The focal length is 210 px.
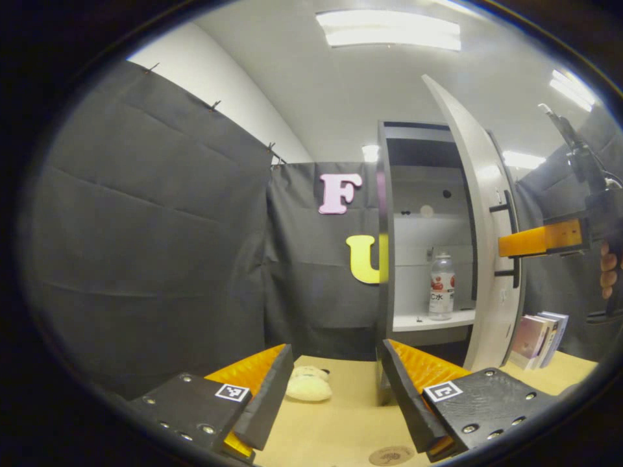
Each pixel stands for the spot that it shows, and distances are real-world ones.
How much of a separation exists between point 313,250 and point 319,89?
6.674 ft

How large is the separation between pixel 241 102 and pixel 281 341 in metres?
2.200

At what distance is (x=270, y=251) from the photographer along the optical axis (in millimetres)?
1194

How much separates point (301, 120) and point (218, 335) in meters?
2.832

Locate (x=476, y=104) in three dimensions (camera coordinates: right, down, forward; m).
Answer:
(1.817, -1.731, 1.339)

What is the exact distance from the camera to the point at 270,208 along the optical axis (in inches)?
50.74

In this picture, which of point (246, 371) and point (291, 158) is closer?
point (246, 371)

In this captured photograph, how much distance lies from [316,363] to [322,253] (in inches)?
26.19

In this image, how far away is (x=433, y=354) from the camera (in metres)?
0.488

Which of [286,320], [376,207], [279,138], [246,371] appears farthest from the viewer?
[279,138]

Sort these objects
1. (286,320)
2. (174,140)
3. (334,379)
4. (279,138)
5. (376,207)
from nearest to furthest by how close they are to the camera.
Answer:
1. (334,379)
2. (174,140)
3. (286,320)
4. (376,207)
5. (279,138)

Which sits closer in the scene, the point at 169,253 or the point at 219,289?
the point at 169,253

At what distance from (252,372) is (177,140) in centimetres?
101.8

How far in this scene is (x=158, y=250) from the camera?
62.8 centimetres

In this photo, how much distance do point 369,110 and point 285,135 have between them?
113.7 cm

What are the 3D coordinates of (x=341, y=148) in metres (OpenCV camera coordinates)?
(0.451, -1.589, 3.105)

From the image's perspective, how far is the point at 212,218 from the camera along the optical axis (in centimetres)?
91.0

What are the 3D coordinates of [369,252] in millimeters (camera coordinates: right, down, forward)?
(317, 120, 1097)

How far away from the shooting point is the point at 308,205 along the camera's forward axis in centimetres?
133.1

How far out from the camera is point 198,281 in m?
0.769

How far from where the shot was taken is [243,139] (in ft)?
3.803

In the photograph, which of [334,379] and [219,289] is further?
[219,289]

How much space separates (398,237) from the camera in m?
0.704
